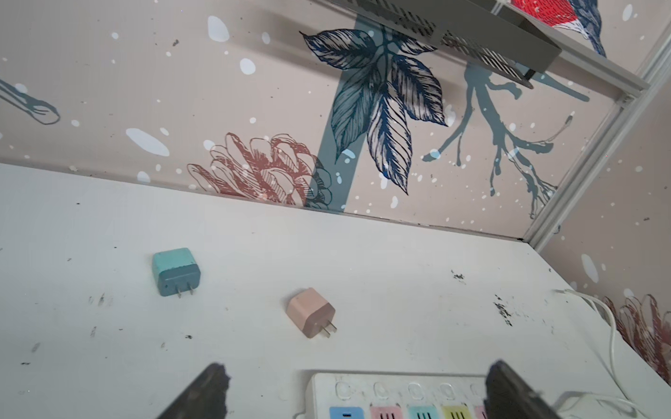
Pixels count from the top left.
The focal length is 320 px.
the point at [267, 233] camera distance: 52.6 centimeters
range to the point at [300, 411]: 33.0 centimeters
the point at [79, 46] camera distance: 45.1 centimeters
